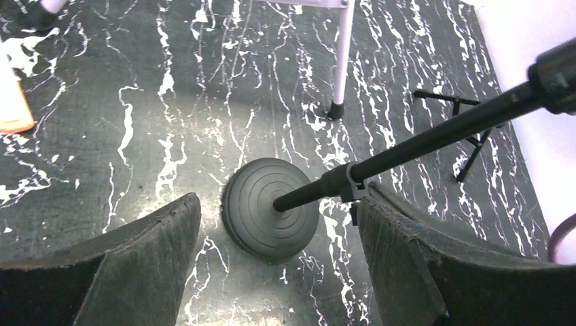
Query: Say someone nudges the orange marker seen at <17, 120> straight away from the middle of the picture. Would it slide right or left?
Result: left
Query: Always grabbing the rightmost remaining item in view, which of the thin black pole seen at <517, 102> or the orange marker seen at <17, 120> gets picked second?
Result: the orange marker
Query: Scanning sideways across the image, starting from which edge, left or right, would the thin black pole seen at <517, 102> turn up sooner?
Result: right
